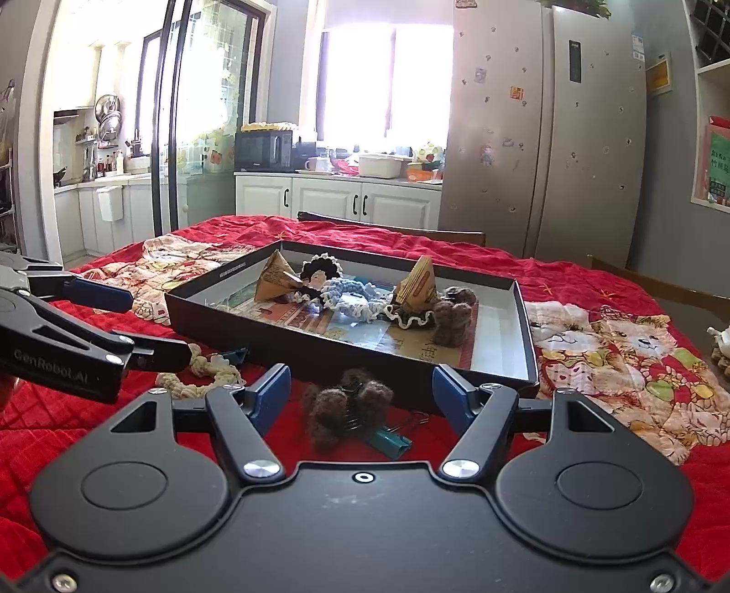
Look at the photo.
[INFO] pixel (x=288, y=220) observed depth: 719 millimeters
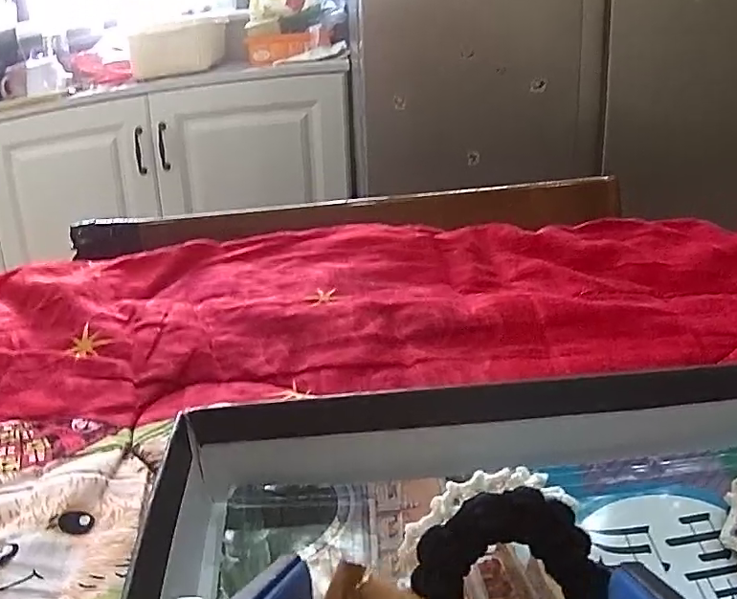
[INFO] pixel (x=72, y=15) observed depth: 1827 millimeters
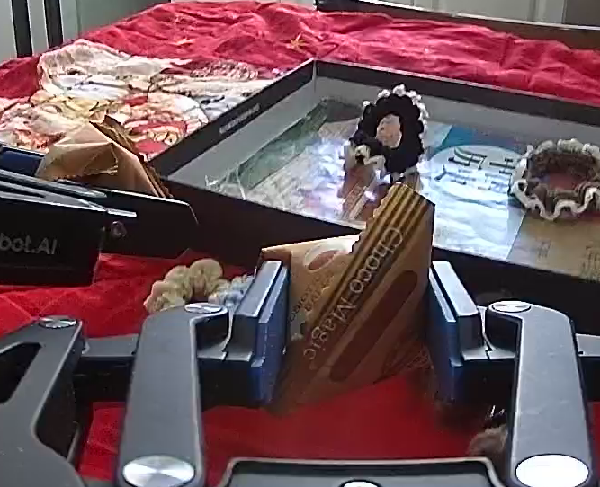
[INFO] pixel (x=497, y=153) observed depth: 438 millimeters
